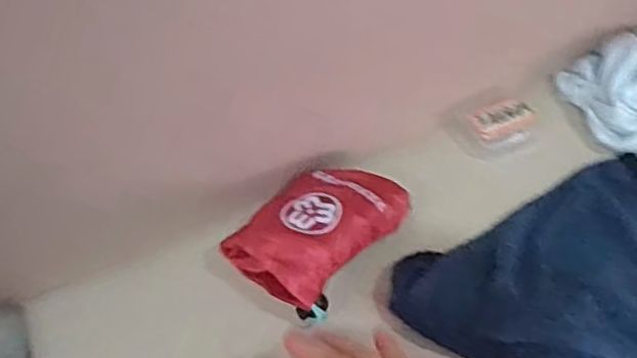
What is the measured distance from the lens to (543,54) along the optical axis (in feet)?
1.891

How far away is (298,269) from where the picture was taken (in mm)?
445

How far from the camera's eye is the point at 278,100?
0.510 meters

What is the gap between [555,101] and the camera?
57.4cm

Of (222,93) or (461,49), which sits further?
(461,49)

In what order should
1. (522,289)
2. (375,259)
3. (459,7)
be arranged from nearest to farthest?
(522,289) → (375,259) → (459,7)

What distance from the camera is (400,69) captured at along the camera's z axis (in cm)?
54.9

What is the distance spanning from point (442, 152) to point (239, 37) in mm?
195

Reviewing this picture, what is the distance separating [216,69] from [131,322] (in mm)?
184

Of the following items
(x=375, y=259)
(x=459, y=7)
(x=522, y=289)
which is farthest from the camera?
(x=459, y=7)

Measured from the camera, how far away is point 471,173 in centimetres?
55.5

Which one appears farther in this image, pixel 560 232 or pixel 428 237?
pixel 428 237

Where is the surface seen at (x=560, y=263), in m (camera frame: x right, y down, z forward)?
(0.161, 0.056, 0.450)

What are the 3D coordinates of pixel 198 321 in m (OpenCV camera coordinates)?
(-0.082, 0.097, 0.461)

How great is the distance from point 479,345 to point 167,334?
8.12 inches

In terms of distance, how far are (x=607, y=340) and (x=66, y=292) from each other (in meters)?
0.361

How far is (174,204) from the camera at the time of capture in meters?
0.491

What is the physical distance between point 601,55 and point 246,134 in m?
0.317

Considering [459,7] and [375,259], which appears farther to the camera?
[459,7]

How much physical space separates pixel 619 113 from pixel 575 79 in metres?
0.065

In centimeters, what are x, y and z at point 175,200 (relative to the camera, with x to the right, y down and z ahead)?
(-10.3, 1.6, 49.1)

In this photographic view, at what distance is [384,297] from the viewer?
0.461m

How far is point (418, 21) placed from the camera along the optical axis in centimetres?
54.8
